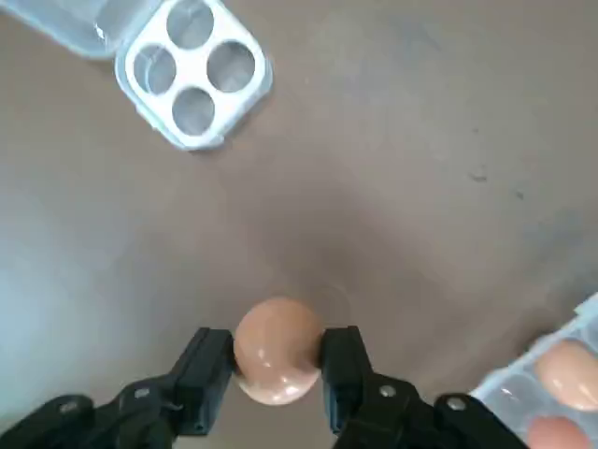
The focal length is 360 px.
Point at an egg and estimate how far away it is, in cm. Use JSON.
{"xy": [278, 332], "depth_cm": 12.7}
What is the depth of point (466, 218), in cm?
29.6
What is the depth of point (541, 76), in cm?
27.0
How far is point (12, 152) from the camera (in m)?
0.360
